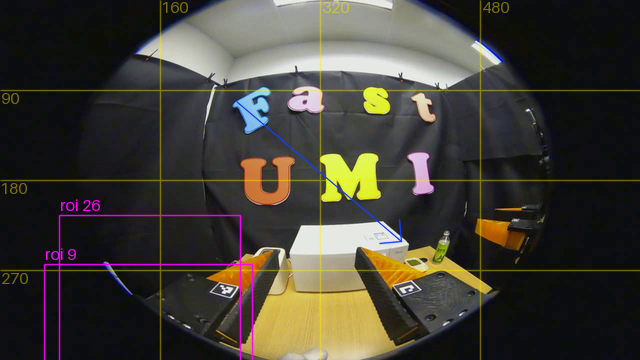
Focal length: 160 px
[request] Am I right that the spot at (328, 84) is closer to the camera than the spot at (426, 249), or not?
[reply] no
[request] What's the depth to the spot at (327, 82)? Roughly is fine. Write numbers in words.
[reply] eight hundred forty millimetres
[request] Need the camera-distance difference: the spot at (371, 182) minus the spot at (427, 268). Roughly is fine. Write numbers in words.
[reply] three hundred fifty-three millimetres
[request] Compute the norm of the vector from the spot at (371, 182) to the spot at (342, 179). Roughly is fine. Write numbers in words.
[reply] one hundred sixty-five millimetres
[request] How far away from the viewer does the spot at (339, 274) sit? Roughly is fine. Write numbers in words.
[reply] four hundred thirty-nine millimetres
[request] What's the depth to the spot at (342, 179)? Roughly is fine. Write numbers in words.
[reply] eight hundred forty-eight millimetres
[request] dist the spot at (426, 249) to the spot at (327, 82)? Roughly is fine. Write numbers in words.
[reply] one thousand three hundred two millimetres
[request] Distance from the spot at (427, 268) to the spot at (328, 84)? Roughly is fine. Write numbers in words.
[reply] one thousand two hundred seventy millimetres
